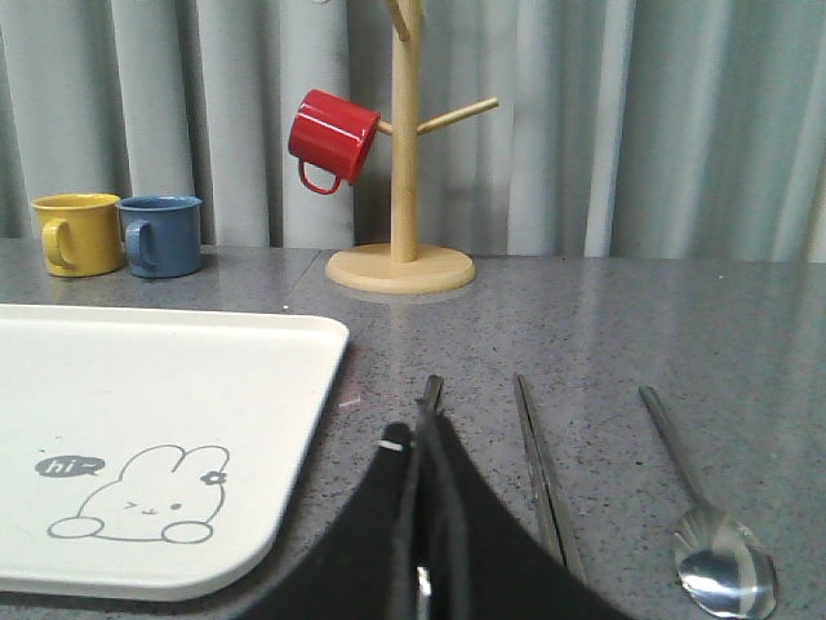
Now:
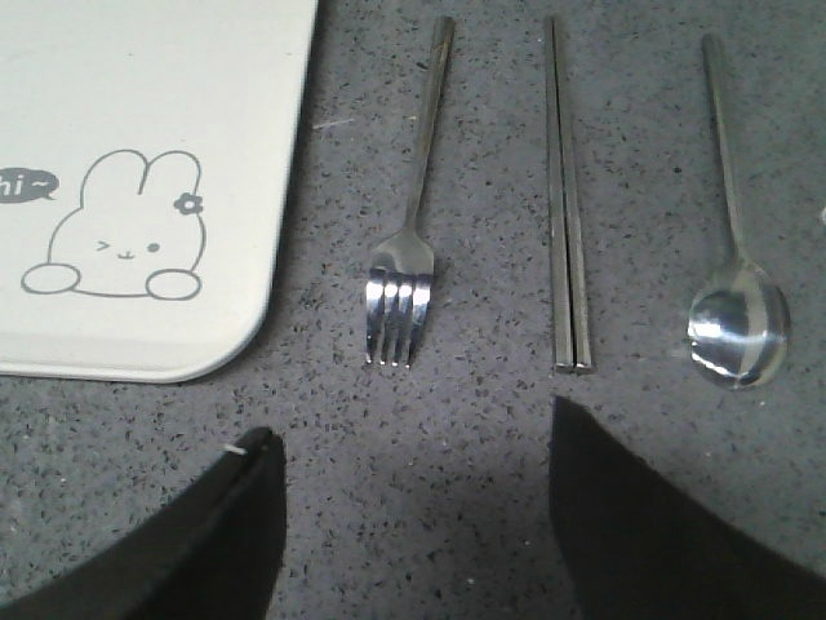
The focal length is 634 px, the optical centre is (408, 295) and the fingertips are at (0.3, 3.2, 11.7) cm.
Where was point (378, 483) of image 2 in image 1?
out of view
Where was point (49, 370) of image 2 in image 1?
[50, 592]
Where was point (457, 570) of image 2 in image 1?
out of view
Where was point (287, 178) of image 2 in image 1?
[301, 461]
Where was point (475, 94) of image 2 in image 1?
[461, 416]
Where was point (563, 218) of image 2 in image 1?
[544, 486]
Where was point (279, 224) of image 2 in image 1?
[290, 489]
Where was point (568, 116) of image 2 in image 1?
[539, 429]
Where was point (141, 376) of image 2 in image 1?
[138, 599]
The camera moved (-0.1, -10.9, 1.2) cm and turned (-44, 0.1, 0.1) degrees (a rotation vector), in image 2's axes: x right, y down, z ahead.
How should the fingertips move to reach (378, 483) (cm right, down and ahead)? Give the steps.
Same point in image 1: out of view, so can't triangulate
Depth by eye ~ 21.3 cm
Right of the camera = (x - centre x) * depth / focal length = (378 - 408) * 21.3 / 634 = -1.0 cm
Down from the camera = (y - centre y) * depth / focal length = (483 - 295) * 21.3 / 634 = 6.3 cm
Offset = (right, down, depth) - fingertips = (-1.0, 6.3, 21.3) - (0.3, 3.2, 11.7) = (-1.3, 3.1, 9.6) cm
If I closed now, would that point be between the fingertips? no
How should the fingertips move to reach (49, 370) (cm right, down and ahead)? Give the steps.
Same point in image 1: (50, 592)
Lens distortion: small
Corrected for the turn = (50, 592) rotated by (44, -0.1, -0.1) degrees = (64, 79)
Shift in y = 79 - 370 = -291 px
Pixels from centre = 79 - 295 = -216 px
Depth = (focal length * move down - pixels from centre * move ahead) / shift = (634 * (-10.9) - (-216) * 1.2) / (-291) = (-6910.6 - (-259.2)) / (-291) = -6651.4 / (-291) = 22.9 cm
Right of the camera ~ -12.8 cm
Down from the camera ~ 2.7 cm
Offset = (right, down, depth) - fingertips = (-12.8, 2.7, 22.9) - (0.3, 3.2, 11.7) = (-13.1, -0.5, 11.2) cm
If I closed now, would that point be between the fingertips? no
